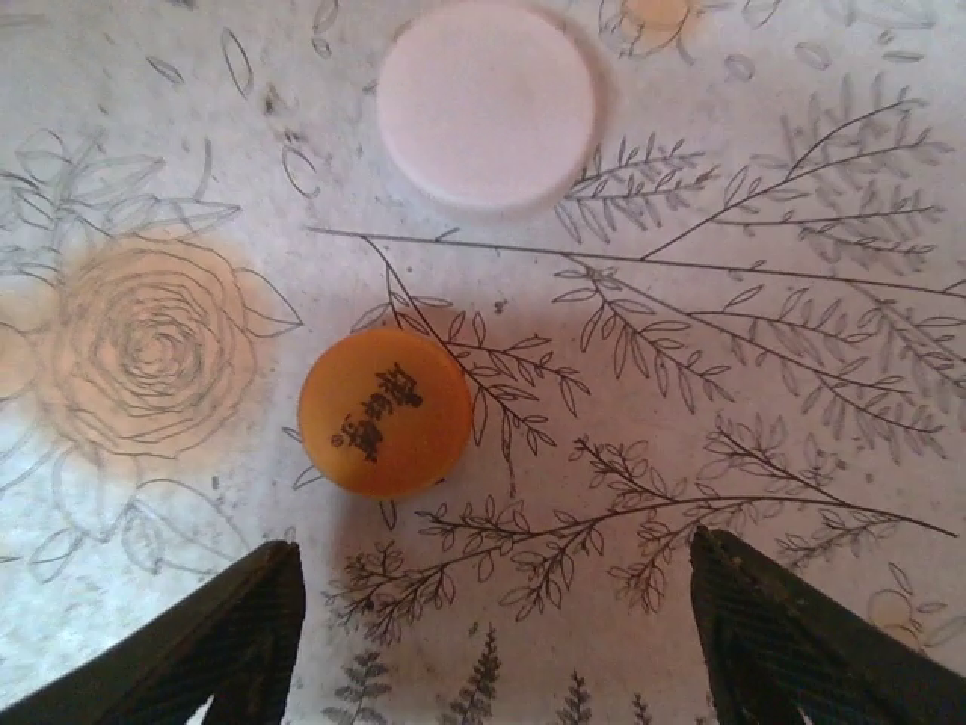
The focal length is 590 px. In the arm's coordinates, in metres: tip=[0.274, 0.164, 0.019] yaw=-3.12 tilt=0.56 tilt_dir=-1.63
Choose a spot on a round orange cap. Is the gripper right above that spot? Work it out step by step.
Round orange cap: at (387, 417)
Going straight down, the gripper lands at: (493, 547)
Error right in the image ≈ -0.017 m
Error up in the image ≈ 0.024 m
Image right, in the arm's axes = (cos(yaw), sin(yaw)) = (cos(-3.12), sin(-3.12)) = (-1.000, -0.022)
Image up, in the arm's axes = (-sin(yaw), cos(yaw)) = (0.022, -1.000)
Move = error right × image right + error up × image up = -0.017 × (-1.000, -0.022) + 0.024 × (0.022, -1.000) = (0.018, -0.024) m
Target = tip + move = (0.274, 0.164) + (0.018, -0.024) = (0.292, 0.140) m
Distance to move = √(0.018² + (-0.024)²) = 0.030 m
Lined up (within 0.02 m)? 0.030 ≥ 0.02, so no
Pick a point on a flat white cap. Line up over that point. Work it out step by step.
Flat white cap: at (485, 101)
Going straight down, the gripper lands at: (493, 547)
Error right in the image ≈ -0.001 m
Error up in the image ≈ 0.080 m
Image right, in the arm's axes = (cos(yaw), sin(yaw)) = (cos(-3.12), sin(-3.12)) = (-1.000, -0.022)
Image up, in the arm's axes = (-sin(yaw), cos(yaw)) = (0.022, -1.000)
Move = error right × image right + error up × image up = -0.001 × (-1.000, -0.022) + 0.080 × (0.022, -1.000) = (0.003, -0.080) m
Target = tip + move = (0.274, 0.164) + (0.003, -0.080) = (0.277, 0.084) m
Distance to move = √(0.003² + (-0.080)²) = 0.080 m
Already lined up (within 0.02 m)? 0.080 ≥ 0.02, so no
